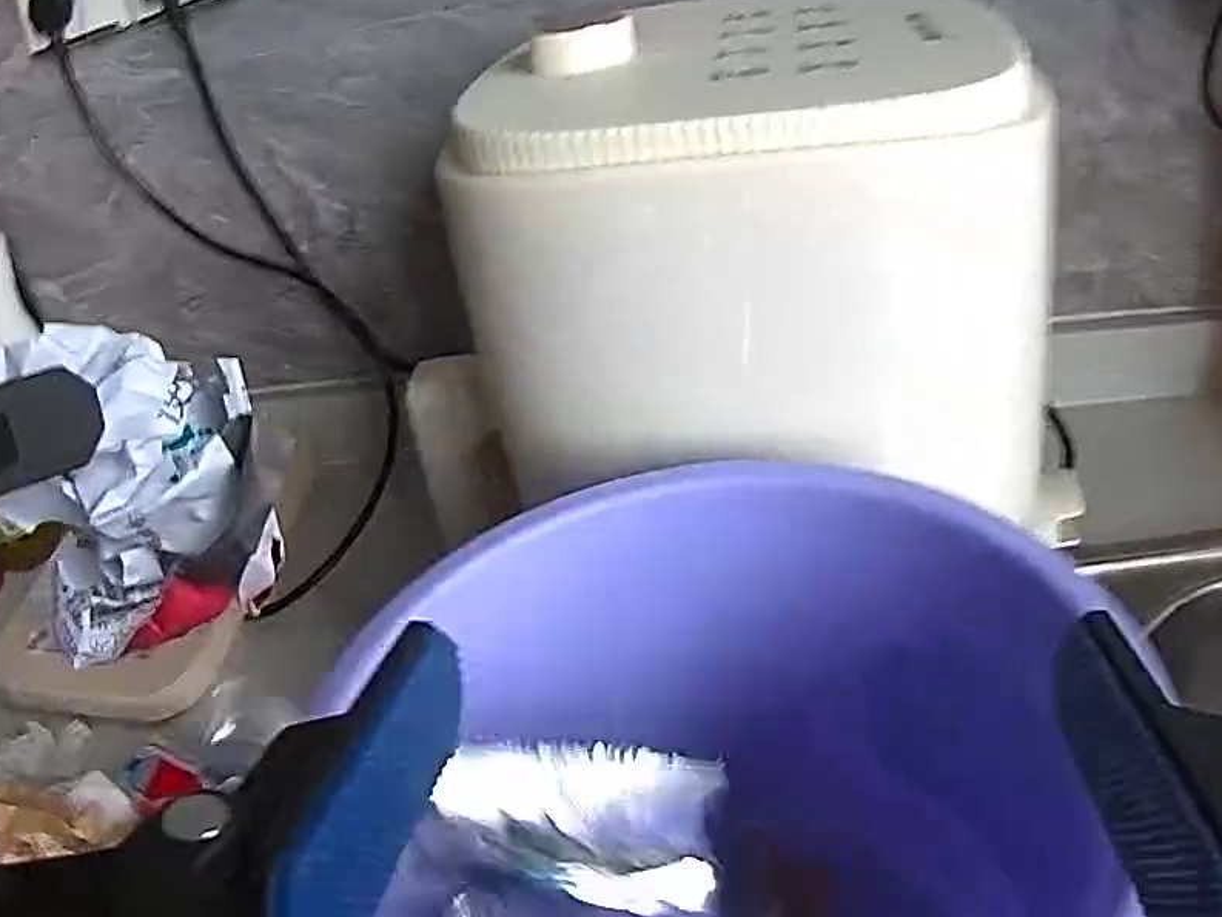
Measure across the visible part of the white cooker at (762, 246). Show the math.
Physical size ≈ 18.5 cm
Edge pixels: (448, 236), (1053, 256)
Size in the image = √((1053 − 448)² + (256 − 236)²) = 605 px
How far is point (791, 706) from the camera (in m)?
0.29
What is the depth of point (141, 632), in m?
0.14
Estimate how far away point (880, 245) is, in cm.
25.4
